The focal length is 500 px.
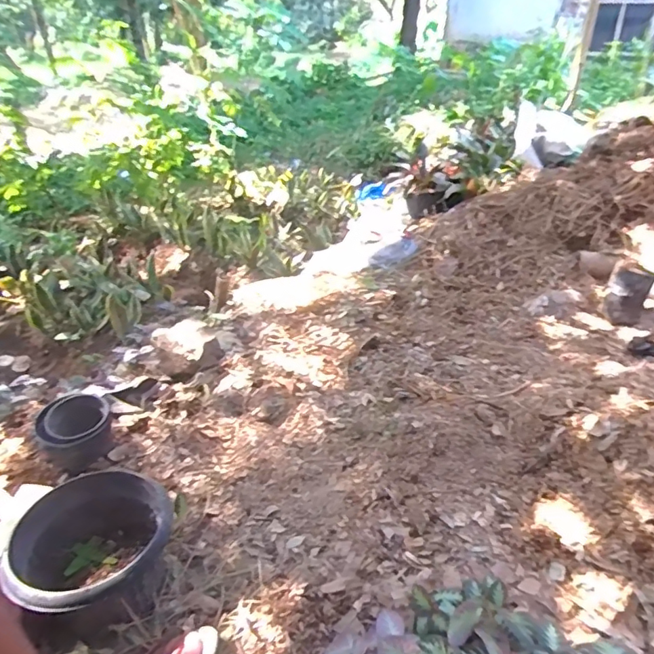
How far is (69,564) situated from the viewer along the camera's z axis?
84.2 centimetres

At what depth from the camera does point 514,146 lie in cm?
226.1

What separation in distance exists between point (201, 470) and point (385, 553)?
467 millimetres

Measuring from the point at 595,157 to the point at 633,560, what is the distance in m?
1.67

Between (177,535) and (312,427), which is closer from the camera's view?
(177,535)

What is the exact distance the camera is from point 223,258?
287.6 centimetres

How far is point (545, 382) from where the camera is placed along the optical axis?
45.14 inches

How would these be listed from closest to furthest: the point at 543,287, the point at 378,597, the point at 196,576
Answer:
the point at 378,597 → the point at 196,576 → the point at 543,287

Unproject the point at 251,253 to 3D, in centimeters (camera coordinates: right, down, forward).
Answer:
(-40.2, -39.2, 272.8)

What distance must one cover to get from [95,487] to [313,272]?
1342 millimetres

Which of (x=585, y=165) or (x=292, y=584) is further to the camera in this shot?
(x=585, y=165)

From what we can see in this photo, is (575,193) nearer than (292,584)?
No

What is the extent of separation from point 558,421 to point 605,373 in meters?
0.28

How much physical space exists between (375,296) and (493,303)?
40.6 centimetres

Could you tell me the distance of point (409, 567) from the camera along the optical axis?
0.81 meters

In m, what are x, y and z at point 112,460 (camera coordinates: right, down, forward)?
(-0.481, 0.304, 1.138)

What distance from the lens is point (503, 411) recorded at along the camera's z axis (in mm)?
1071

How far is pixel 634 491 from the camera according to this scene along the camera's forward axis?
0.84m

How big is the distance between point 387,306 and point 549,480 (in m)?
0.87

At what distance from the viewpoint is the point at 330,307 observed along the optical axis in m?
1.76

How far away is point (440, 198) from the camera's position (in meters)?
2.22

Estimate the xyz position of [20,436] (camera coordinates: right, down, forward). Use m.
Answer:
(-0.765, 0.278, 1.276)

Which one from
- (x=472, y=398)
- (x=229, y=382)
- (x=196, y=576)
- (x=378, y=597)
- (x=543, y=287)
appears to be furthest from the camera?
(x=543, y=287)
